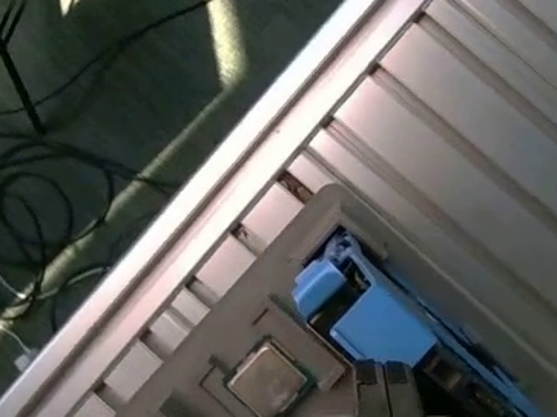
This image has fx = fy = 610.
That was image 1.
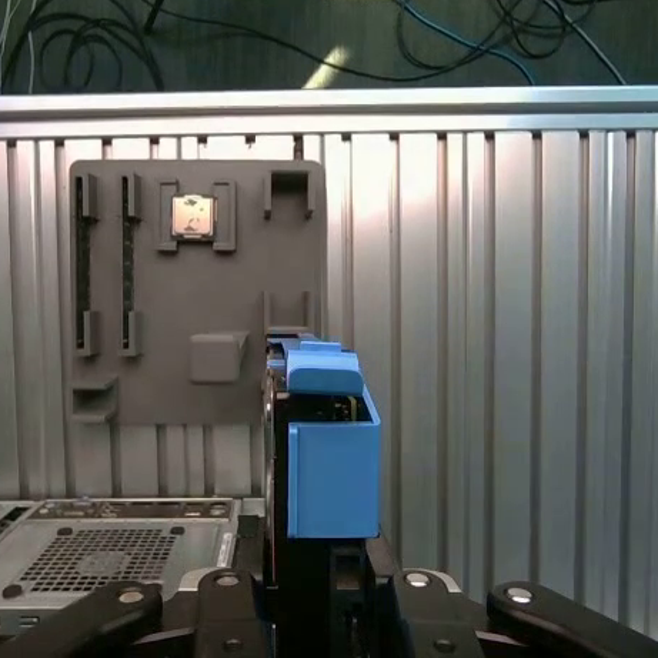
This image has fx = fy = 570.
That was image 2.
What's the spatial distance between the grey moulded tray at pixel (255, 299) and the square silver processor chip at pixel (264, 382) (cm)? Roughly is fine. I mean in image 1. About 4cm
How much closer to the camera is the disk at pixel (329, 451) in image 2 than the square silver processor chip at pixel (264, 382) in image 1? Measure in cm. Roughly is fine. 20cm
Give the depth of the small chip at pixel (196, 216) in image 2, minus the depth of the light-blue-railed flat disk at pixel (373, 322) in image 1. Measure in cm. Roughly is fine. 26cm
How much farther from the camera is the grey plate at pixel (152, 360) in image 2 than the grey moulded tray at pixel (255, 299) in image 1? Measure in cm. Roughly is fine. 13cm
